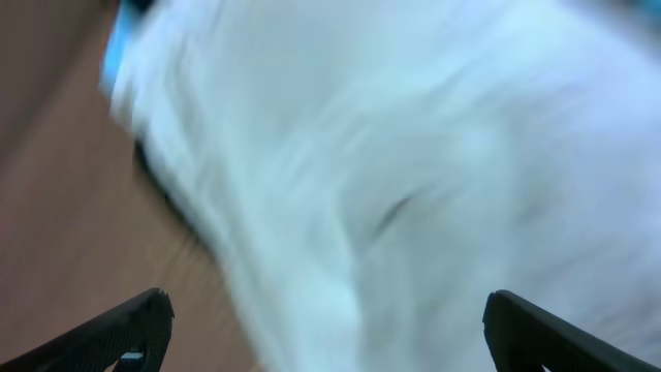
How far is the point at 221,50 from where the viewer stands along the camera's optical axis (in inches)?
10.59

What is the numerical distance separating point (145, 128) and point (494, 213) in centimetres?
28.1

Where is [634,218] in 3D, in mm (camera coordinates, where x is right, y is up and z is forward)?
(173, -19, 187)

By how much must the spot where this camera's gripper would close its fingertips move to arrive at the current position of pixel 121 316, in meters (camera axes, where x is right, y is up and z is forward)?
(-0.045, 0.006, -0.022)

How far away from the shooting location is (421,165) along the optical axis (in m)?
0.230

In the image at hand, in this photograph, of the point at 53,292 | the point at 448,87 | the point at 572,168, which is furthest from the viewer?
the point at 53,292

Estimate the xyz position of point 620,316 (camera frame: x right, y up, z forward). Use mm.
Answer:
(162, -73, 184)

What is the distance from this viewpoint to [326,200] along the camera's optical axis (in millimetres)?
250

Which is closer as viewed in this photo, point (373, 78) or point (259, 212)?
point (373, 78)

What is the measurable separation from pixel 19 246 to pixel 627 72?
0.564 meters

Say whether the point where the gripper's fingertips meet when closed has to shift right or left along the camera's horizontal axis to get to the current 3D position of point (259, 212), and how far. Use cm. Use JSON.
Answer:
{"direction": "left", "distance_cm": 5.3}

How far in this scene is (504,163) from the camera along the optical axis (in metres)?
0.213

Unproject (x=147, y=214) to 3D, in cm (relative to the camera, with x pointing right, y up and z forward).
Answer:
(-16.9, -2.8, 31.3)

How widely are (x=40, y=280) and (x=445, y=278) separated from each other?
1.330 feet

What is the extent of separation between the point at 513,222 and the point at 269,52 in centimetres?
21.2

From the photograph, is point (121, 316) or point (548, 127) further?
point (548, 127)

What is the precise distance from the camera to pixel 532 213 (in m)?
0.204

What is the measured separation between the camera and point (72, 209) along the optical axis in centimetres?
34.8

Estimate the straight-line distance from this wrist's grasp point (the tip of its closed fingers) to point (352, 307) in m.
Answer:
0.151

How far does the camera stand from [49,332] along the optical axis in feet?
1.108

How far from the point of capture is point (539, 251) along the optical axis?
201 mm

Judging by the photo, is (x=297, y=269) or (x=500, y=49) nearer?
(x=500, y=49)

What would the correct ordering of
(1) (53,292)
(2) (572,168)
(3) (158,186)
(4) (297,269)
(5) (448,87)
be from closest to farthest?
(2) (572,168) < (5) (448,87) < (4) (297,269) < (3) (158,186) < (1) (53,292)

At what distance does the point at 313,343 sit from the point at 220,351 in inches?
3.26

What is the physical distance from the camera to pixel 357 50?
0.801 feet

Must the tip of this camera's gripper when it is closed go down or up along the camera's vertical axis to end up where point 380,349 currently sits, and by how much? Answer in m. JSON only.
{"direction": "down", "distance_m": 0.077}

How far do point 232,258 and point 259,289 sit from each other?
3.4cm
